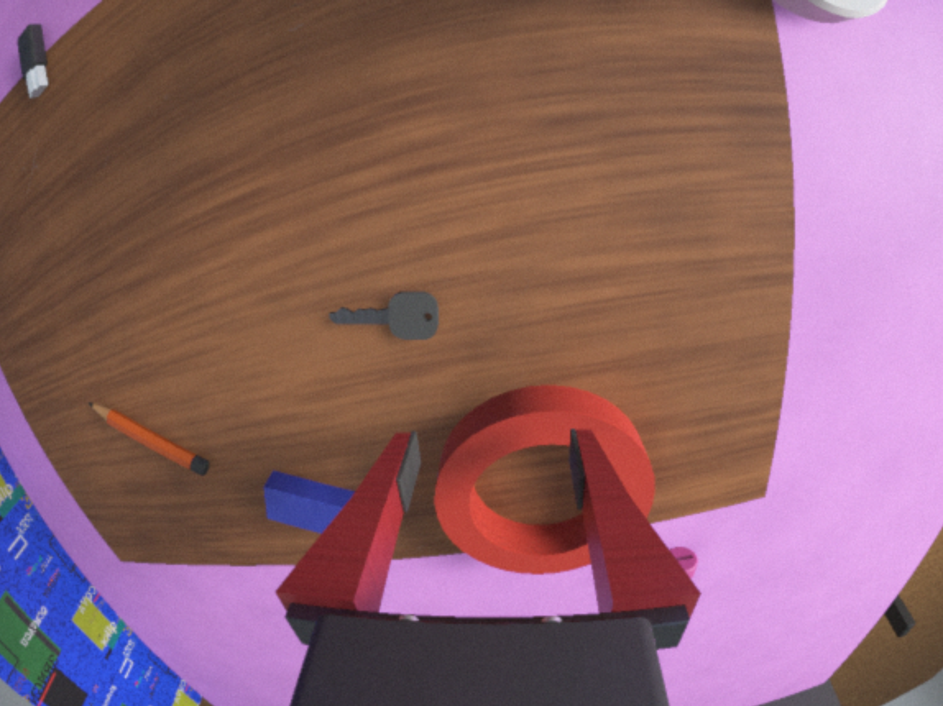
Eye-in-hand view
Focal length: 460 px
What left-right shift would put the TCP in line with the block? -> 4.3 inches left
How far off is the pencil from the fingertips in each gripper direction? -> 8.3 inches left, 0.9 inches down, 1.1 inches forward
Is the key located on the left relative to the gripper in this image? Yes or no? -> yes
